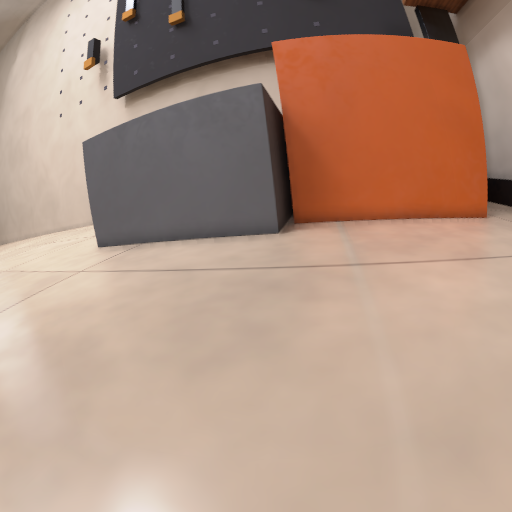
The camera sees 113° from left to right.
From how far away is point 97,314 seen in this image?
0.734 ft

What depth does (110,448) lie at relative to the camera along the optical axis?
0.082 meters

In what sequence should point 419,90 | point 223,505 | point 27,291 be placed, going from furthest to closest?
point 419,90 → point 27,291 → point 223,505

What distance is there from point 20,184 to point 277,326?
323.2 cm

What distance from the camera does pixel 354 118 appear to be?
48.2 cm

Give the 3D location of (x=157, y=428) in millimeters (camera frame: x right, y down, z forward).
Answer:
(-46, 81, 97)

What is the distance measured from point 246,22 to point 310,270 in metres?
1.497

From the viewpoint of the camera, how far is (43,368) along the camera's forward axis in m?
0.135

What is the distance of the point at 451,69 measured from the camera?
1.226ft

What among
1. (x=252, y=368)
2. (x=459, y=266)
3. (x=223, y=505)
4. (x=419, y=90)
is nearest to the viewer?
(x=223, y=505)

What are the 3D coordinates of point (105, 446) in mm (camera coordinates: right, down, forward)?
(-70, 88, 83)

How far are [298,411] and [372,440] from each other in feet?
0.122

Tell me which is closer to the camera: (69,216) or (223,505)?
(223,505)

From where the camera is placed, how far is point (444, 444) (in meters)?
0.065

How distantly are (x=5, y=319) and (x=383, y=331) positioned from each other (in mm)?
409

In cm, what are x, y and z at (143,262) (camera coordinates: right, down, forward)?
(-18.8, 1.1, 40.5)

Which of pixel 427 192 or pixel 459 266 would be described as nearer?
pixel 459 266

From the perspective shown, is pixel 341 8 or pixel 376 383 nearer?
pixel 376 383

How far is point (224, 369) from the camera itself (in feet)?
0.460

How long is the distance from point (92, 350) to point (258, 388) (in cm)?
13.3

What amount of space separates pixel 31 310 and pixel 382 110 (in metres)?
0.720

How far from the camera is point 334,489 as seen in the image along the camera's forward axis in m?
0.062

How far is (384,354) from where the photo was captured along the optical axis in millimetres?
131
